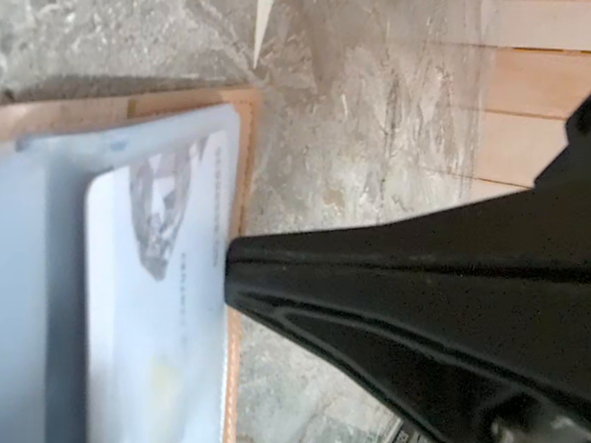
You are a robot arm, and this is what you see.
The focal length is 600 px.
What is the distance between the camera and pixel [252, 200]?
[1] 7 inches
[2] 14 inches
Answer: 1
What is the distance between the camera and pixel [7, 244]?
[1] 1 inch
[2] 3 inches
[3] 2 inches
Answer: 2
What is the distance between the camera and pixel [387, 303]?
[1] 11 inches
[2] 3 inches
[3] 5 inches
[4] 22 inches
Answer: 3
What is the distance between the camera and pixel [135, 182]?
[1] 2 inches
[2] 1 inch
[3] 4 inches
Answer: 3
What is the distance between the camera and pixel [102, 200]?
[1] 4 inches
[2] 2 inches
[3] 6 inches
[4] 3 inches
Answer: 1
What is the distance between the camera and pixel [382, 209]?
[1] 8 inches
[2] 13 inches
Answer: 2
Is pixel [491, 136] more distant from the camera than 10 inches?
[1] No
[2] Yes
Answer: 2
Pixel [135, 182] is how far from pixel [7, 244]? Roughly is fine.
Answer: 1 inch
